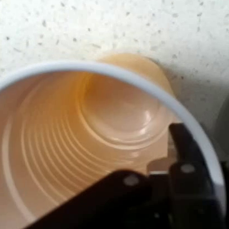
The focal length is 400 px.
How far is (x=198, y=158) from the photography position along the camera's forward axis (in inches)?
5.14

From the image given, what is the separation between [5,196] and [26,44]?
0.102 m

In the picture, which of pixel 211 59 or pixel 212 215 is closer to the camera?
pixel 212 215

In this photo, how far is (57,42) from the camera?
239 millimetres

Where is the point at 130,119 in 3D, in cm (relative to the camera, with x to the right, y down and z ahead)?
(0.9, 0.3, 23.8)

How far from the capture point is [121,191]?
0.115m

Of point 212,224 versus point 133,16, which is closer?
point 212,224

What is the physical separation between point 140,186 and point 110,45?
0.134m

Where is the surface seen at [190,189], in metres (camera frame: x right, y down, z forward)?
(0.021, 0.020, 0.111)

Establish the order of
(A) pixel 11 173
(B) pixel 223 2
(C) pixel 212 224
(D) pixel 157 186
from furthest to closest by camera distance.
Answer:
(B) pixel 223 2
(A) pixel 11 173
(D) pixel 157 186
(C) pixel 212 224

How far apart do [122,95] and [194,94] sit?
0.044 meters

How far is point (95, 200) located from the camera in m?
0.111

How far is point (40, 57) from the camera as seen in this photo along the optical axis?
24.2 centimetres

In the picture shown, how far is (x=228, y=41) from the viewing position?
232 millimetres

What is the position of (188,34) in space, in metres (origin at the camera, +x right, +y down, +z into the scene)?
(0.042, -0.046, 0.232)

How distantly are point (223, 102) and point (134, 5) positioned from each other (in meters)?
0.074

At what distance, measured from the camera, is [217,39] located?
0.760 ft

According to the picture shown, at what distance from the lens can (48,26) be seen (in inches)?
9.30

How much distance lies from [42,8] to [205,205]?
0.559 feet

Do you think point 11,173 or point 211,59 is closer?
point 11,173

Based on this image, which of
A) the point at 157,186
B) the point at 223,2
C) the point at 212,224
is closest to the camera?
the point at 212,224

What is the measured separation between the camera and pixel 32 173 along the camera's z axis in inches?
7.47
